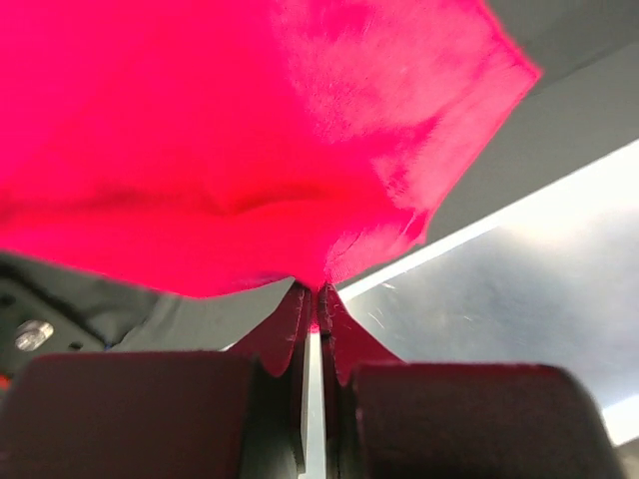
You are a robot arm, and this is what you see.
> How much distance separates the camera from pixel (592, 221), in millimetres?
239 millimetres
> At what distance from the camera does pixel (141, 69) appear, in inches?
5.6 inches
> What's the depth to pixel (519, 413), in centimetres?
3.1 centimetres
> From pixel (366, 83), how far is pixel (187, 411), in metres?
0.149 metres
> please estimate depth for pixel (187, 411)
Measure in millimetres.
41 millimetres
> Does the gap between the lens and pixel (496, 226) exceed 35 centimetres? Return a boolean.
False
